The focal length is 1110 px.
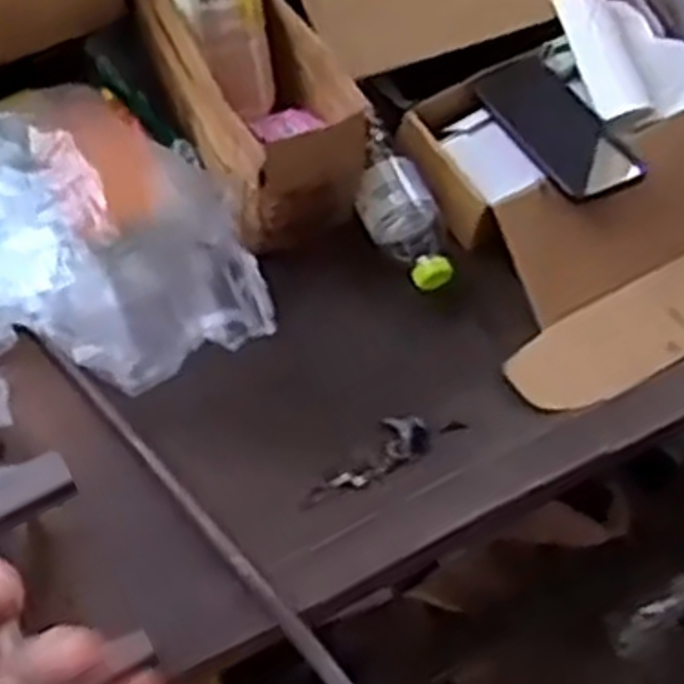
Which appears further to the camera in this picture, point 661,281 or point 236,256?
point 661,281

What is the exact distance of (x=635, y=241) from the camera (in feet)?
3.384

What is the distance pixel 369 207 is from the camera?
3.284 ft

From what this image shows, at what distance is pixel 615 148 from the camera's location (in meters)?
1.043

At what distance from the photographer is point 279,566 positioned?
34.00 inches

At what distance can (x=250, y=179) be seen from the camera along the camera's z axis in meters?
0.908

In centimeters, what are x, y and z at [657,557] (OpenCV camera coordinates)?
(40.7, 27.6, 158.0)

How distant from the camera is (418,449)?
3.074ft

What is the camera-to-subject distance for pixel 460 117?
105.0cm

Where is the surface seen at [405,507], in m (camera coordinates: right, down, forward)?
(0.047, 0.125, 0.893)

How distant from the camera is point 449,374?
0.968 meters

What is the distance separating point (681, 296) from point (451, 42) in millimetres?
312

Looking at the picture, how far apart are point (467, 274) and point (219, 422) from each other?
0.850 feet

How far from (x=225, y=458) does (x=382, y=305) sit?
19.3 cm

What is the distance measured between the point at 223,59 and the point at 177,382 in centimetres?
29.0

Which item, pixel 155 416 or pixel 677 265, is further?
pixel 677 265

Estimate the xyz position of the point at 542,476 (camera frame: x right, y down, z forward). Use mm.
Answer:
(149, 100, 895)

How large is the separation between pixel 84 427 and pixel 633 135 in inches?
22.05

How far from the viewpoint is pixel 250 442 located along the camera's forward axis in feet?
2.996

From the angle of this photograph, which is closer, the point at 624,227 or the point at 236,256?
the point at 236,256

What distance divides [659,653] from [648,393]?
66.1cm
